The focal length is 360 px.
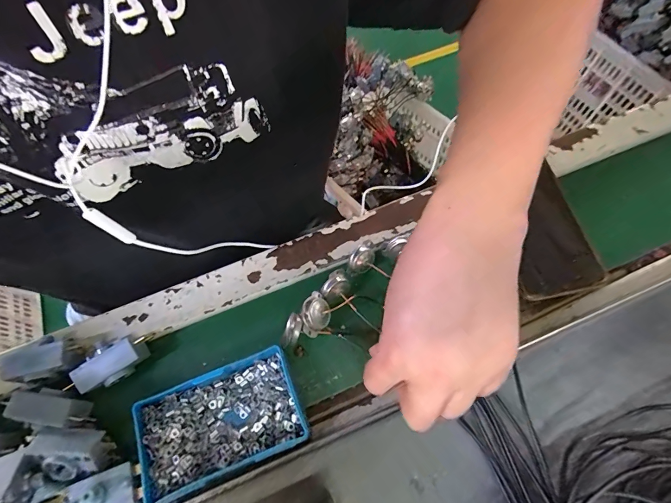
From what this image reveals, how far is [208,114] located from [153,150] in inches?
1.66

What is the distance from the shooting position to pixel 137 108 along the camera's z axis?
192 mm

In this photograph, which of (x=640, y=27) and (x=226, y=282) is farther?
(x=640, y=27)

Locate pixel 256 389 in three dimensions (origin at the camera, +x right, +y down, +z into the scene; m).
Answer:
(-0.062, 0.108, 0.280)

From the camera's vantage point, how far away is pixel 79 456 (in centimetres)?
24.7

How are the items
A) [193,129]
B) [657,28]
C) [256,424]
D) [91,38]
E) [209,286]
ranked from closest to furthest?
[91,38] < [193,129] < [256,424] < [209,286] < [657,28]

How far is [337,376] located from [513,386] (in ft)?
0.423

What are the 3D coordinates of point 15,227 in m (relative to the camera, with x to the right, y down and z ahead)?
(-0.207, -0.016, 0.231)

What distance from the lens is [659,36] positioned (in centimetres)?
67.2

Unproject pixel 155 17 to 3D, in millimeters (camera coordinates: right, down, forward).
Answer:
(-83, -108, 165)

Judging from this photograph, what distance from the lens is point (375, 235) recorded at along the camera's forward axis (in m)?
0.336

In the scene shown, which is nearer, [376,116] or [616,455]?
[616,455]

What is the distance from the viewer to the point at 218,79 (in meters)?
0.205

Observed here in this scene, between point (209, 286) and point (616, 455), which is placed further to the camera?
point (209, 286)

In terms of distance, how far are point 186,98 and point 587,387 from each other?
0.322 metres

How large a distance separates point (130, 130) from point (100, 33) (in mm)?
52

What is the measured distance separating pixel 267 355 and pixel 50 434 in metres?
0.160

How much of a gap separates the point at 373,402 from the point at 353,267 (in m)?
0.109

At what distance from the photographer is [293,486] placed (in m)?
0.233

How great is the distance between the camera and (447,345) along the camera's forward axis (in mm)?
193

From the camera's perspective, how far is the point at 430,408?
0.687ft

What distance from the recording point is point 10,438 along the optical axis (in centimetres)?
25.9

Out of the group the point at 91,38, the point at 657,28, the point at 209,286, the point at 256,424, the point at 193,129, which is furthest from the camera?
the point at 657,28
